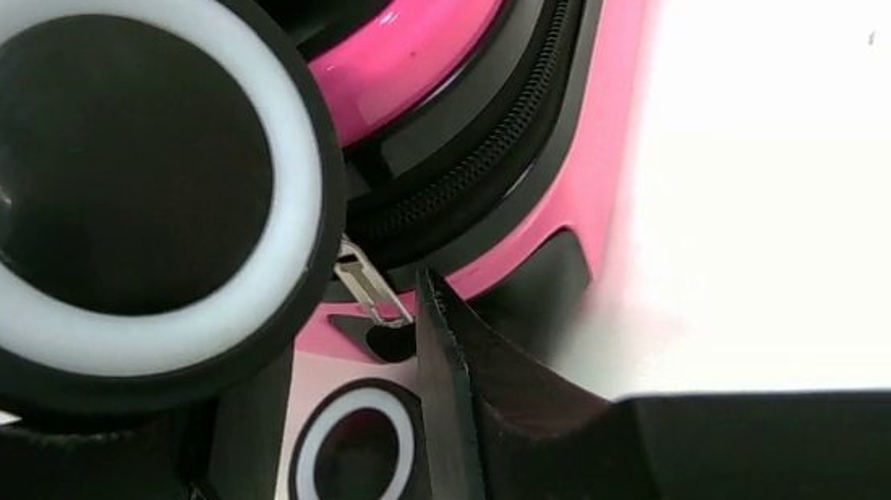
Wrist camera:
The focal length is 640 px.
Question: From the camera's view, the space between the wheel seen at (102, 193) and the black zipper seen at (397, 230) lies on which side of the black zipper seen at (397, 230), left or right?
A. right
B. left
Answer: B.

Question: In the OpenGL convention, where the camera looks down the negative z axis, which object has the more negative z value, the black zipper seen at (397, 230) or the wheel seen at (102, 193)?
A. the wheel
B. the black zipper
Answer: B.

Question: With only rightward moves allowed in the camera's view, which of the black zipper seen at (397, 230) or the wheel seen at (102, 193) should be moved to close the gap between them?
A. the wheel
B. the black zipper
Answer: A.

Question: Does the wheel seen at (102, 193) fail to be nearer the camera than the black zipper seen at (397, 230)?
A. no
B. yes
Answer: A.

